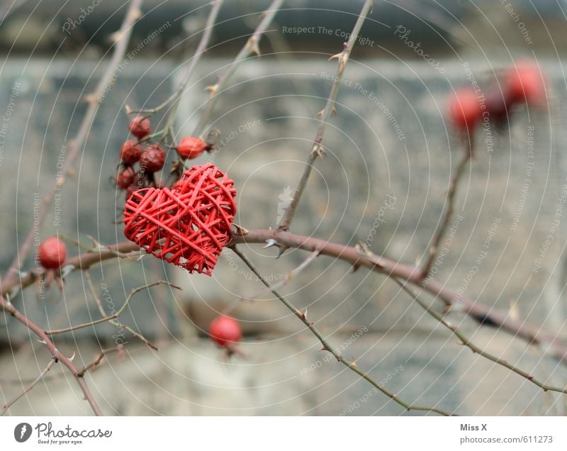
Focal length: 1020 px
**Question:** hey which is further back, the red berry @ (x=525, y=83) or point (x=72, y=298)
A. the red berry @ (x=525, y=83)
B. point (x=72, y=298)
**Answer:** B. point (x=72, y=298)

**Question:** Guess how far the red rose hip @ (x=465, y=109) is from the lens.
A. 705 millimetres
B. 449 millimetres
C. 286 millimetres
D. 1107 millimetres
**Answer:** B. 449 millimetres

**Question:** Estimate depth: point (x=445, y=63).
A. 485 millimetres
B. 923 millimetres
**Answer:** A. 485 millimetres

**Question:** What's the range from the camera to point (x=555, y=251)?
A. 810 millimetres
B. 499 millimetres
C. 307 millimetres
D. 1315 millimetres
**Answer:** B. 499 millimetres

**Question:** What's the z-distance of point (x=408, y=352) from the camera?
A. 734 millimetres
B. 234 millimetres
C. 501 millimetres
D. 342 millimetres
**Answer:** C. 501 millimetres

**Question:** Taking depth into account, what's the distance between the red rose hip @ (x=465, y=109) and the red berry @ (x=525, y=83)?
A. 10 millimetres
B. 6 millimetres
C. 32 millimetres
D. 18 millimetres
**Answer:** C. 32 millimetres

